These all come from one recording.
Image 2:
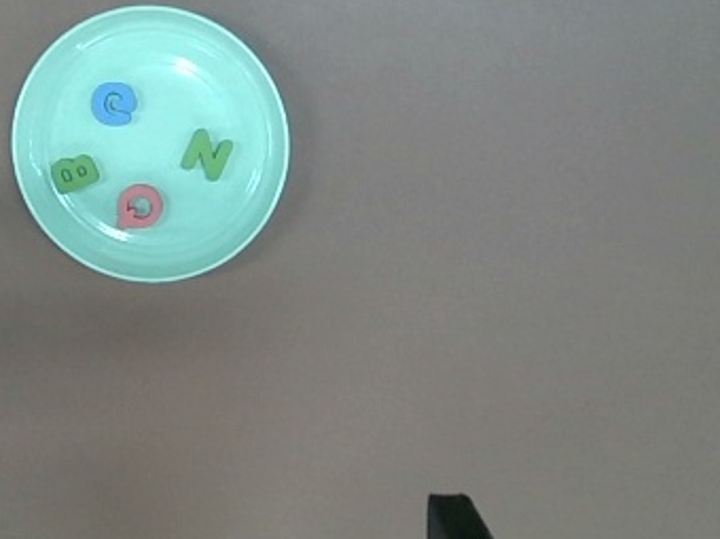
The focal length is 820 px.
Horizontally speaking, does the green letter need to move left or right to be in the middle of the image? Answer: right
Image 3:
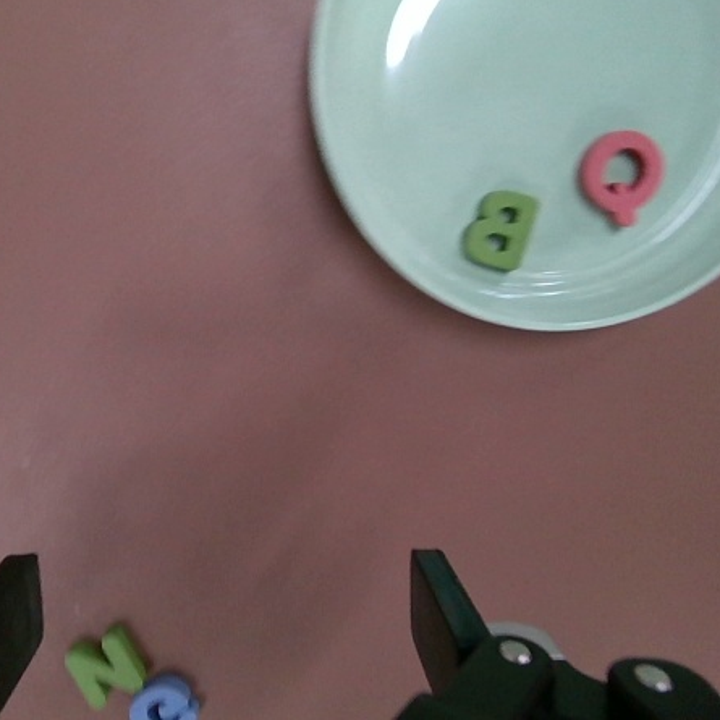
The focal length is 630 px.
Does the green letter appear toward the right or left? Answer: right
